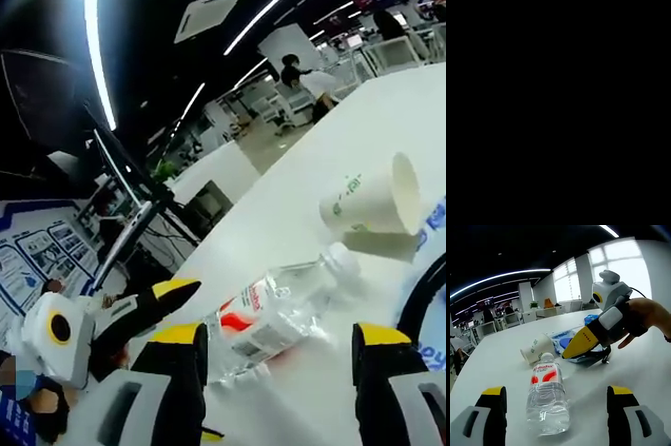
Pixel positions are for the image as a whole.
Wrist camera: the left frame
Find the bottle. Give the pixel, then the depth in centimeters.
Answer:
[271, 312], 14.8 centimeters

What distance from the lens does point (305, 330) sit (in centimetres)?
15.1

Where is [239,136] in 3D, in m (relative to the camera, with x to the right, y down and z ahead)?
(0.332, -2.062, 5.071)

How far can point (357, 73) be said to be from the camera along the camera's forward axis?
2134 mm

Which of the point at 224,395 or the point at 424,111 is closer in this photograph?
the point at 224,395

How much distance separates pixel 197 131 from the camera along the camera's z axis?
16.687 ft

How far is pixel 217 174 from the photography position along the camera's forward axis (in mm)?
1940

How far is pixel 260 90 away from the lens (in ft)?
15.09

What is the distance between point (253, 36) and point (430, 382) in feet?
18.96

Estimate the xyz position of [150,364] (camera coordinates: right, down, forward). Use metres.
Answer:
(-0.031, 0.052, 0.070)

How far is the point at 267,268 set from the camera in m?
0.27

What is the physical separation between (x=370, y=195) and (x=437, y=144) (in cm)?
18.5

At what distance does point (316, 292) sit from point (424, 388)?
11.9 cm

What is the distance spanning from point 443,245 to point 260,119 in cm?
534.6

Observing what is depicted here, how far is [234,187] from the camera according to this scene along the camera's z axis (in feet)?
6.56

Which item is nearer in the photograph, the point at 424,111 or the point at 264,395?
the point at 264,395

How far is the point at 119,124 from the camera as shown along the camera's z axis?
4228mm

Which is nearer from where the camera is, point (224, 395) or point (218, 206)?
point (224, 395)

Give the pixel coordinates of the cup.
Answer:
[377, 206]
